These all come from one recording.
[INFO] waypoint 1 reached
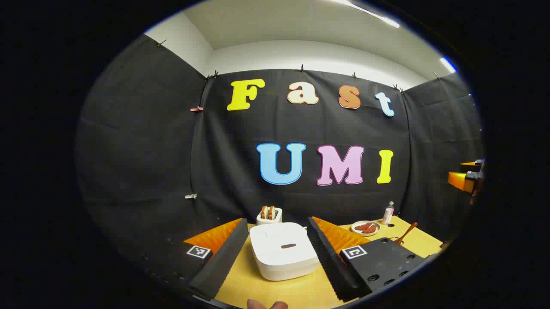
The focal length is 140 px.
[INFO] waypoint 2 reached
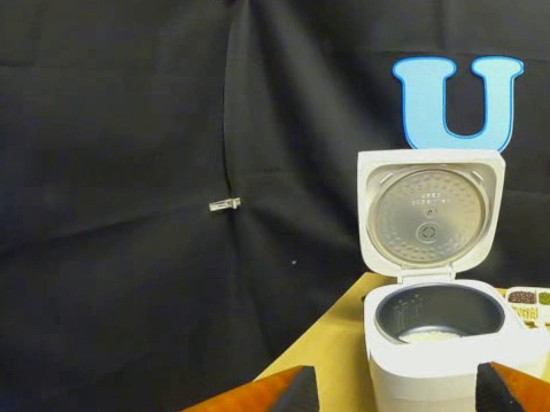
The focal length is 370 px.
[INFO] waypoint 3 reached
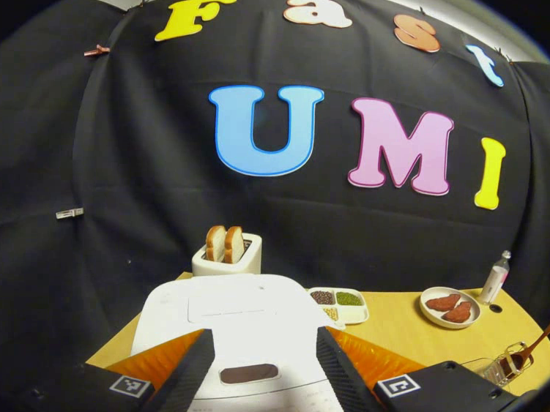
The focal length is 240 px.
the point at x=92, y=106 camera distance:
56.3 cm.
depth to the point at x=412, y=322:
43.6 cm.
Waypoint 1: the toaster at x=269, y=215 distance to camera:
68.9 cm.
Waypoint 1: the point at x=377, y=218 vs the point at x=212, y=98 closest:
The point at x=377, y=218.
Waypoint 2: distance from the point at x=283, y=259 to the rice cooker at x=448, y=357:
80.0 cm.
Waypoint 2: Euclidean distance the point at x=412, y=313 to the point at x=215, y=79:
87.3 cm.
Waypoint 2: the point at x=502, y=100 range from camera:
71.5 cm.
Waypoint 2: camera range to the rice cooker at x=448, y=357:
34.3 cm.
